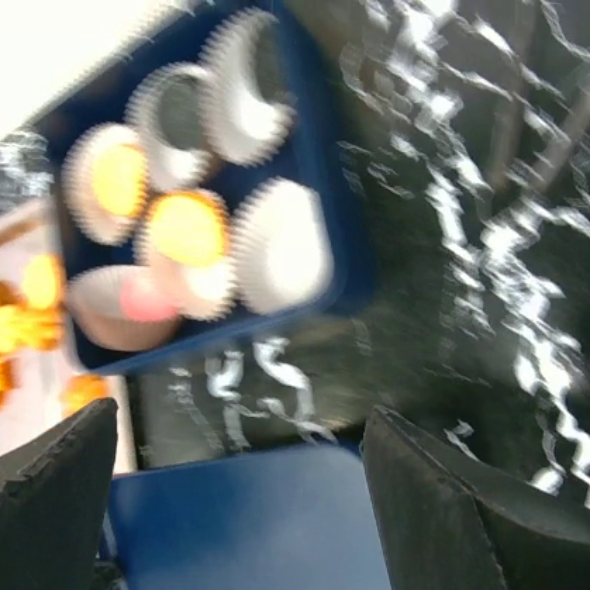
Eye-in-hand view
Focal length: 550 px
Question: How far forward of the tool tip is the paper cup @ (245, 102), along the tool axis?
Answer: 24.8 centimeters

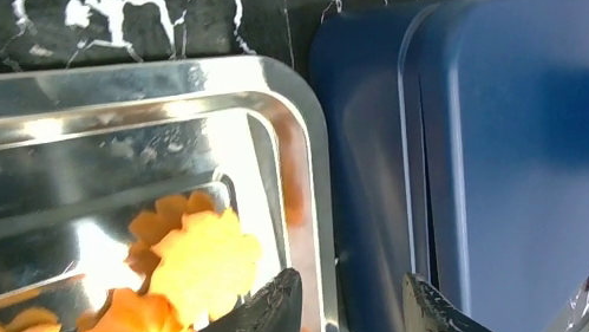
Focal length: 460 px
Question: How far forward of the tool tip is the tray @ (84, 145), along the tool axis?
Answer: 3.0 centimeters

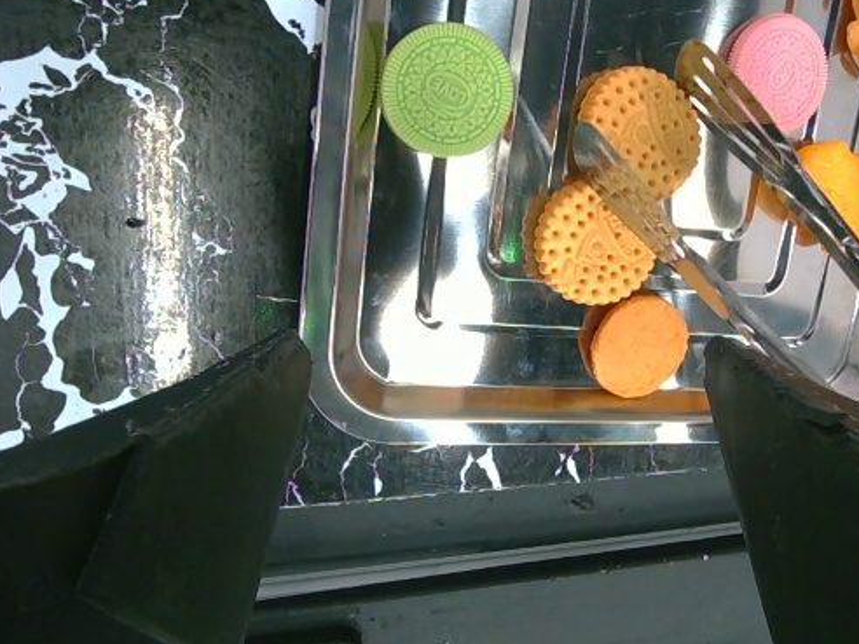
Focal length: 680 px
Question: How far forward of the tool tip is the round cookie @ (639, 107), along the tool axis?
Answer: 11.4 centimeters

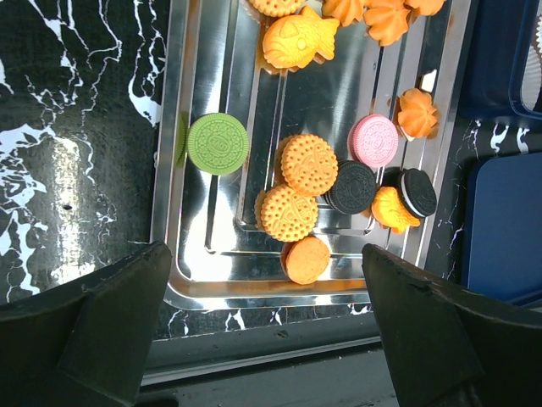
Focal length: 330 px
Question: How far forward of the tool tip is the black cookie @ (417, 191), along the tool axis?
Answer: 11.6 centimeters

